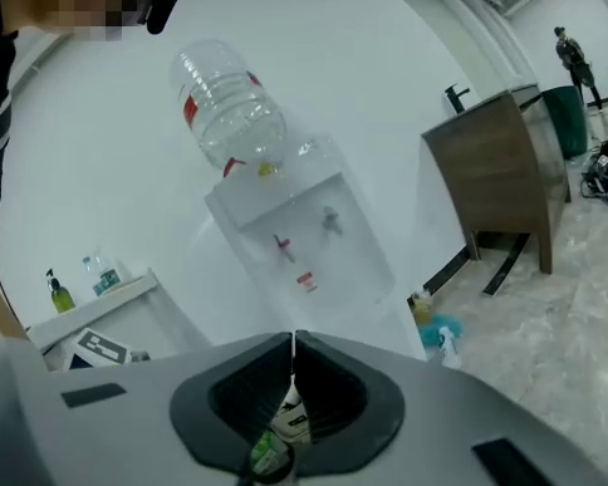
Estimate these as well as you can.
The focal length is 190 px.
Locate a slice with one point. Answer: No slice in view.
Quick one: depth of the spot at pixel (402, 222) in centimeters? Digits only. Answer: 79.2
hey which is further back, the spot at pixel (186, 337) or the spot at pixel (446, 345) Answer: spot at pixel (186, 337)
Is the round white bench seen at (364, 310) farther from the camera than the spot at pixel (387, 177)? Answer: No round white bench in this image.
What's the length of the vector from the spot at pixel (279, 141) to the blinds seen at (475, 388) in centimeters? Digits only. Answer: Can't see any blinds.
